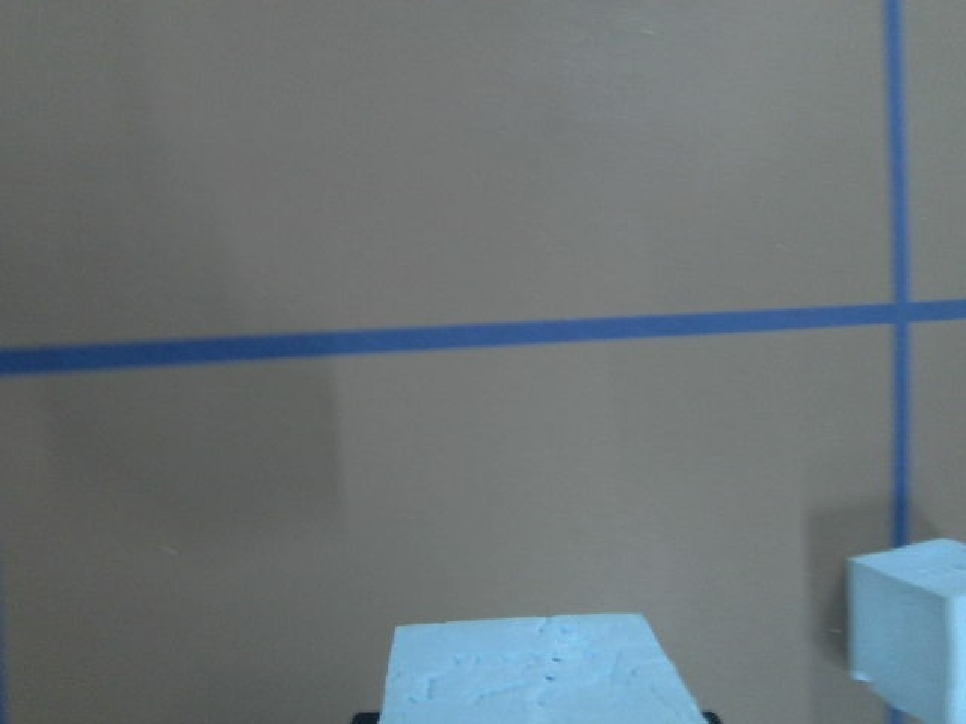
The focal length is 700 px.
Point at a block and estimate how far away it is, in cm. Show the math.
Location: (562, 670)
Endpoints: (388, 668), (675, 668)
Size in the image = 675 − 388 = 287 px
Physical size ≈ 6.0 cm
Depth = focal length × physical size / size in the image = 700 × 6.0 / 287 = 14.6 cm
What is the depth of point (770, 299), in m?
0.325
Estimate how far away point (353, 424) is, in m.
0.283
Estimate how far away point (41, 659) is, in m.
0.259
